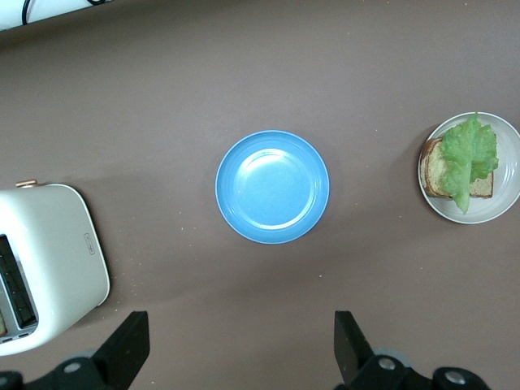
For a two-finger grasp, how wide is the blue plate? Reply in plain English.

Roughly 19.8 centimeters.

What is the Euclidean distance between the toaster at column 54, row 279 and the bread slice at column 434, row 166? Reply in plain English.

My estimate is 60.7 centimeters.

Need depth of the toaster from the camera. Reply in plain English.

About 43.0 centimeters.

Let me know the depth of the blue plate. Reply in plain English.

Close to 56.2 centimeters.

